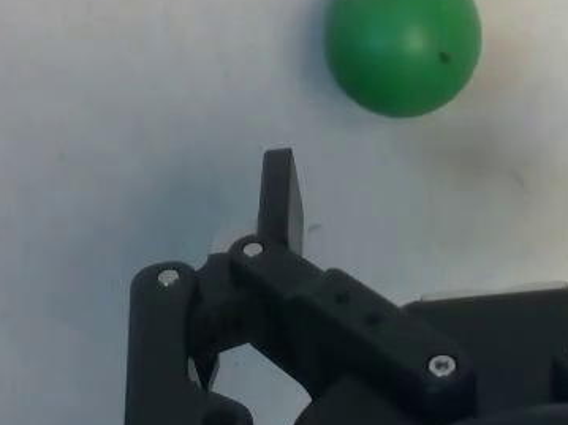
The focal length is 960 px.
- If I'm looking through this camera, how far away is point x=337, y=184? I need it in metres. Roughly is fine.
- About 0.33 metres
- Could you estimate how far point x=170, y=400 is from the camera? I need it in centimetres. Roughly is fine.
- About 15 centimetres
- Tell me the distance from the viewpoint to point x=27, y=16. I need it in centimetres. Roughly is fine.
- About 30 centimetres
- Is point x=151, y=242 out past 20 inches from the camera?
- No
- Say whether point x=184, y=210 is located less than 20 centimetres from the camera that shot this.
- No
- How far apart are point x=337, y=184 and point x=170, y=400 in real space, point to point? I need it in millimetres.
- About 187 millimetres
